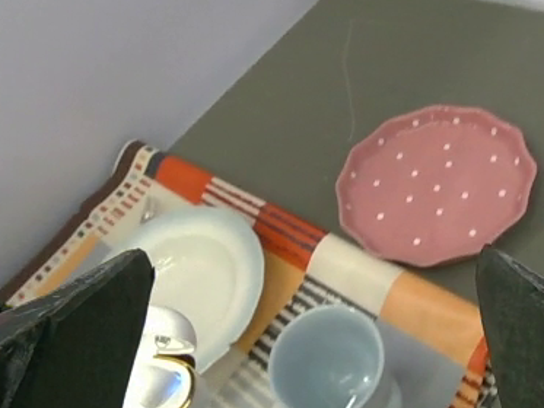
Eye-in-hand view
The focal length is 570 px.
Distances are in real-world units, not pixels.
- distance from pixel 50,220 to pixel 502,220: 56.7 centimetres
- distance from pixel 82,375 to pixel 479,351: 38.2 centimetres
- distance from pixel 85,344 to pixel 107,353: 1.2 centimetres
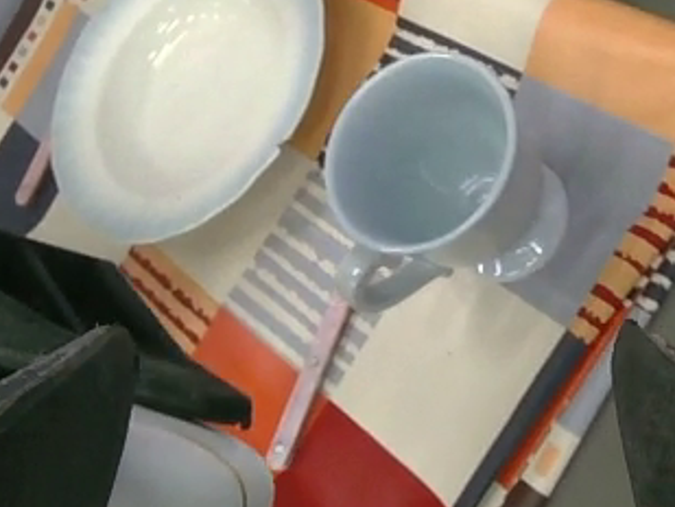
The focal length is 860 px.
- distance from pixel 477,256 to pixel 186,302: 21.8 centimetres
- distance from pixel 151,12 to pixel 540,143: 28.3 centimetres
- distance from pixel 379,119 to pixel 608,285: 12.4 centimetres
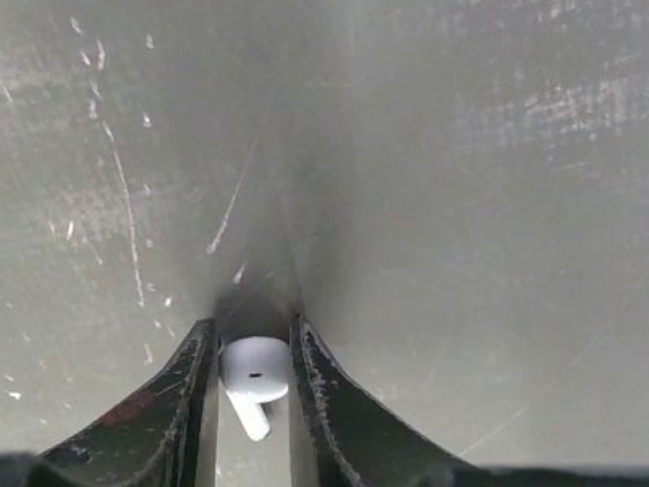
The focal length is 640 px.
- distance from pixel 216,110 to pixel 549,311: 8.5 centimetres
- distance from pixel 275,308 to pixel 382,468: 8.1 centimetres
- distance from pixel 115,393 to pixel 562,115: 12.6 centimetres
